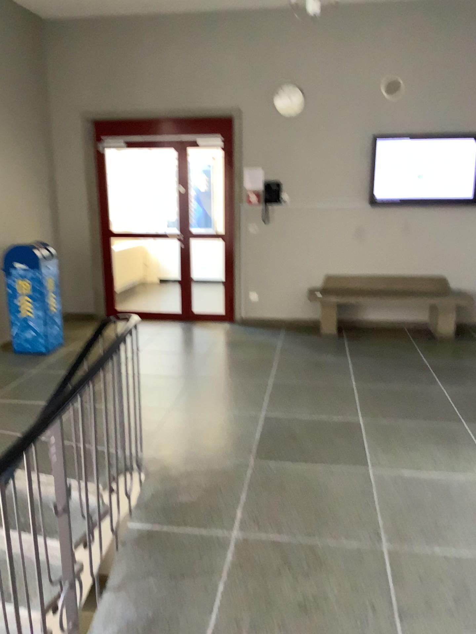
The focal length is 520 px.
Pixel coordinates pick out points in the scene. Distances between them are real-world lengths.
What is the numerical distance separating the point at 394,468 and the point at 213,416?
4.20 ft

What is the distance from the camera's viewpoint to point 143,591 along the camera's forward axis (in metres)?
2.10

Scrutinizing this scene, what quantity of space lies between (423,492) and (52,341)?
3.49 m

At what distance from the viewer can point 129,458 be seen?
2.69 m

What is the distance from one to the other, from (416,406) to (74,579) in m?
2.76

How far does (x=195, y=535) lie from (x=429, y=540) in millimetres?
1072

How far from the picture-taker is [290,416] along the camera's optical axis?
3703 mm

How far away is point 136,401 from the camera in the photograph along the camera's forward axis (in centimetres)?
283

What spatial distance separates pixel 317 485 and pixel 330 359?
2.08 meters

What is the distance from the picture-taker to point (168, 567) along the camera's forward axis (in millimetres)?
2232

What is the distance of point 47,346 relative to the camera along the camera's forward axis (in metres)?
4.83

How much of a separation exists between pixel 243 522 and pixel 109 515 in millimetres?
649

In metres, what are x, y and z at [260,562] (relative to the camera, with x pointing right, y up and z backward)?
(0.10, -1.09, -2.26)

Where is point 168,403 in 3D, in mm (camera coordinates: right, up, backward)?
(-513, -703, -3934)

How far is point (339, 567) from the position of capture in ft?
7.31

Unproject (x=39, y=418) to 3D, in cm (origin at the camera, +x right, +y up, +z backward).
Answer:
(-67, -37, -177)

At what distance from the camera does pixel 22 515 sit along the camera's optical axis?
2377 millimetres

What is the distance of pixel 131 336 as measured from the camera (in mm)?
2881
